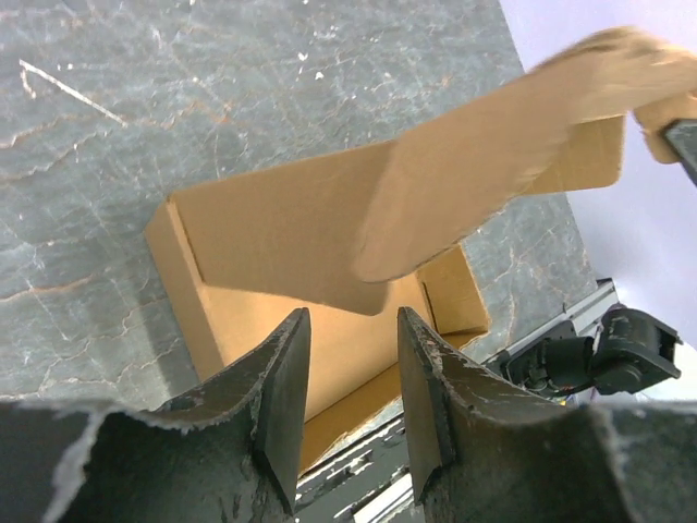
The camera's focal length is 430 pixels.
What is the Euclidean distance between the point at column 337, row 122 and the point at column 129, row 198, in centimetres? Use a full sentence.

A string stretched from the point at column 337, row 122 to the point at column 129, row 198 would measure 22.5 cm.

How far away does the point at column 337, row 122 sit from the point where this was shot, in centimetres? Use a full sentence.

In this image, the depth of the point at column 337, row 122 is roughly 44.2 cm.

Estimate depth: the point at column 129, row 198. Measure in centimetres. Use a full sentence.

Relative to the camera, the point at column 129, row 198 sits at a depth of 29.7 cm.

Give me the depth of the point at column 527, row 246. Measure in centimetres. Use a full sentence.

The point at column 527, row 246 has a depth from the camera of 62.7 cm.

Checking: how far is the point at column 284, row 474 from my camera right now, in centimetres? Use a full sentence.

The distance from the camera to the point at column 284, row 474 is 9.3 cm.

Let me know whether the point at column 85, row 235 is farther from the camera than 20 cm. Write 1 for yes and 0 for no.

1

